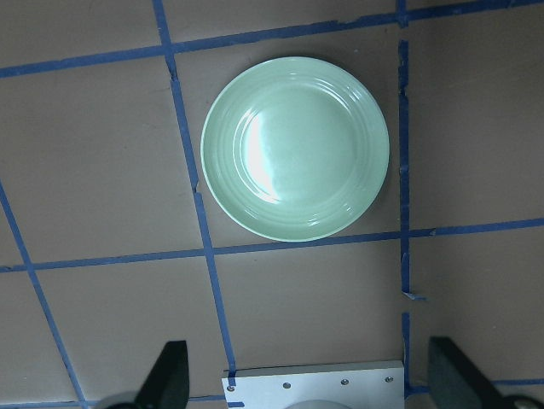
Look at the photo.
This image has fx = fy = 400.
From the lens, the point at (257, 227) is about 18.2 inches away.
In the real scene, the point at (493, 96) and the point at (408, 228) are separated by 6.6 inches, point to point.
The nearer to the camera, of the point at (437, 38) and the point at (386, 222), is the point at (437, 38).
